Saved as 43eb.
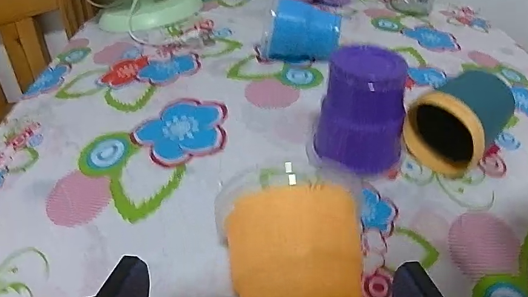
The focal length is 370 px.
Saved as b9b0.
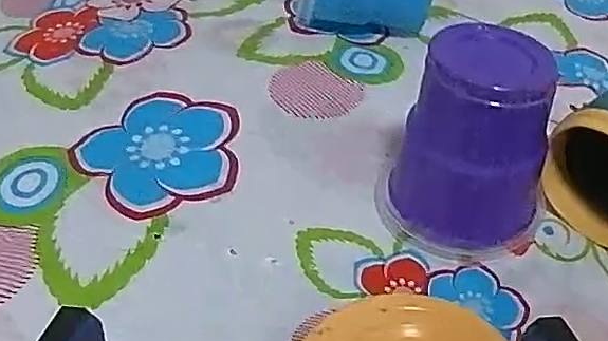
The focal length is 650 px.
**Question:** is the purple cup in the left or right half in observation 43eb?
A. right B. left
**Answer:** A

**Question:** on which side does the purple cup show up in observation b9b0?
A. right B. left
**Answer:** A

